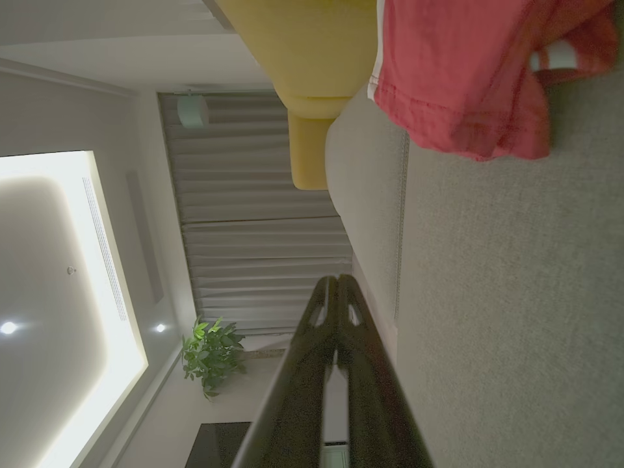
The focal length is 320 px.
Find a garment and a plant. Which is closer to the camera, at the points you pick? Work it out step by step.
Garment: at (470, 52), depth ≈ 13.6 cm
Plant: at (213, 348), depth ≈ 355.6 cm
Comparison: 13.6 < 355.6
Closer: garment
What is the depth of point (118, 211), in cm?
305.5
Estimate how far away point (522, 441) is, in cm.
17.6
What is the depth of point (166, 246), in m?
3.774
